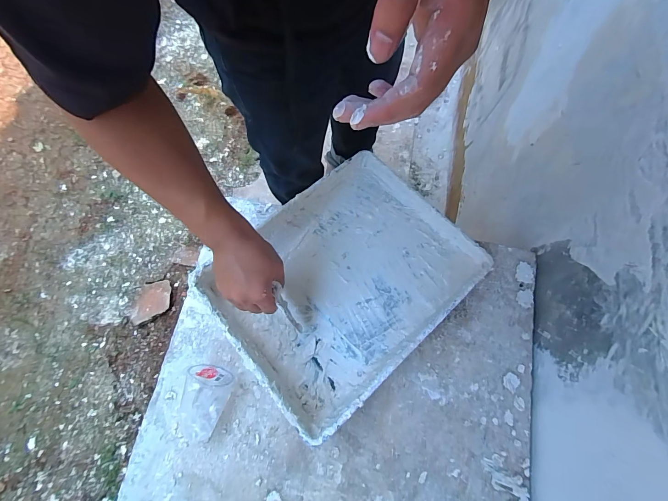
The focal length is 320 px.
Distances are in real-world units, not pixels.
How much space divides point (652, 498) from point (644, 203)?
293 mm

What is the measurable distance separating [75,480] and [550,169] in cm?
152.1

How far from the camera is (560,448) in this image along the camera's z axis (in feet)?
1.291

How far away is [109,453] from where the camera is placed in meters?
1.012

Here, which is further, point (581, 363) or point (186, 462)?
point (186, 462)

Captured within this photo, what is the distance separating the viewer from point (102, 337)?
3.618 ft

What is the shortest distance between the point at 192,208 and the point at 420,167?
98.5 cm

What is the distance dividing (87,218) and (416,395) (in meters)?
1.351

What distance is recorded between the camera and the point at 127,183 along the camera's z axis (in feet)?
4.160

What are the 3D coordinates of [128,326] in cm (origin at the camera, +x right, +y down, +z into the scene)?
(-72.5, 26.8, 111.3)

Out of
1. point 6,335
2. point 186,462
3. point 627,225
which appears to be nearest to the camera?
point 627,225

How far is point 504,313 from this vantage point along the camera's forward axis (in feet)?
1.586

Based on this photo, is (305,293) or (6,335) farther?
(6,335)

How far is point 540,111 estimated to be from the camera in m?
0.600

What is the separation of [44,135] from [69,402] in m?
1.080

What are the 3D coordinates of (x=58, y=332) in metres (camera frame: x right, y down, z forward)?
(-0.965, 0.286, 1.105)

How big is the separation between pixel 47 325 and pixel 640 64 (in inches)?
64.46

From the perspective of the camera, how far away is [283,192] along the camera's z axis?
0.804 m

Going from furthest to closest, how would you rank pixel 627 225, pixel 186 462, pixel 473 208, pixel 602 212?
1. pixel 473 208
2. pixel 186 462
3. pixel 602 212
4. pixel 627 225

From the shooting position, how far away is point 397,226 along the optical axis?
51.5cm

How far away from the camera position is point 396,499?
0.425 meters

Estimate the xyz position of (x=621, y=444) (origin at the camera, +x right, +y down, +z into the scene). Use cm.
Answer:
(29.6, 20.0, 32.6)

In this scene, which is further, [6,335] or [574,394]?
[6,335]
